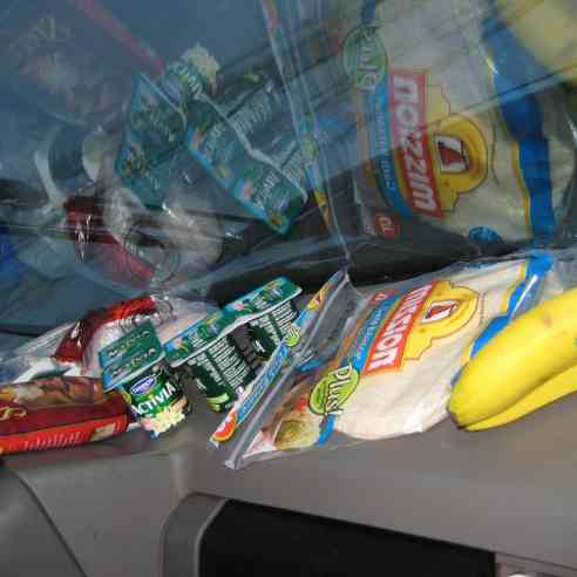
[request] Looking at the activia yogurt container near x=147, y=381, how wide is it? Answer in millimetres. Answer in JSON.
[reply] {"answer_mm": 55}
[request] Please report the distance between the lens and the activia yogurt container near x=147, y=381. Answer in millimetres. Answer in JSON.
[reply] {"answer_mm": 795}
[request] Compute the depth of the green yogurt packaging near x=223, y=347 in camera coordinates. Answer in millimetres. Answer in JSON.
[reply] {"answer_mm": 806}
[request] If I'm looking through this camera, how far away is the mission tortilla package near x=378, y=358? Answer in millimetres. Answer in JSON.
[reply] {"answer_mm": 734}
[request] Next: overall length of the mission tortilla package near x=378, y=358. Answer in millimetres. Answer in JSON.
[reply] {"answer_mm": 277}
